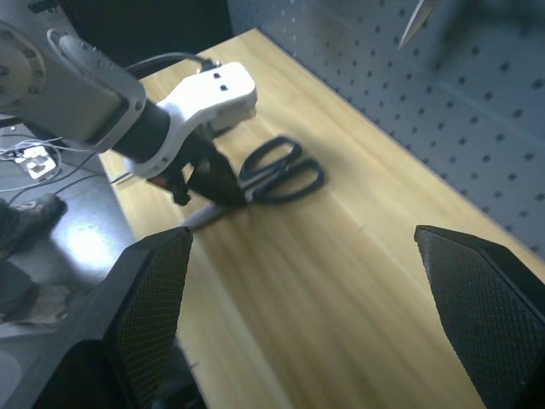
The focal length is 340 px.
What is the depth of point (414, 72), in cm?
29.6
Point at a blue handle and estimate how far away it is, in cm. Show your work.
Position in the image: (264, 195)
Opposite edges: (252, 200), (322, 169)
Size in the image = √((322 - 252)² + (200 - 169)²) = 77 px
Physical size ≈ 8.0 cm
Distance = focal length · physical size / size in the image = 340 · 8.0 / 77 = 35.3 cm
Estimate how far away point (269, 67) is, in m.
0.47
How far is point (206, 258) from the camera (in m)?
0.32
